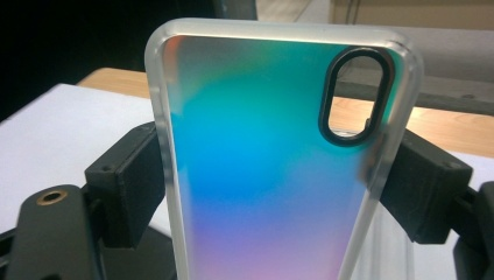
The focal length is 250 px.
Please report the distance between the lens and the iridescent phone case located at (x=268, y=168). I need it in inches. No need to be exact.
About 3in.

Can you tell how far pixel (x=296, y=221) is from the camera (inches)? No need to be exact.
Roughly 4in.

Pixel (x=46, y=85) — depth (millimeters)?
It's 1115mm away.

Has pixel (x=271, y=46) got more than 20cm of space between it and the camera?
No

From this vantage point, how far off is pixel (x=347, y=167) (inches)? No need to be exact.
It's about 3in away.

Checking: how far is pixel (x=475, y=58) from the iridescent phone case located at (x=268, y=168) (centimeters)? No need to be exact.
Estimated: 211cm.

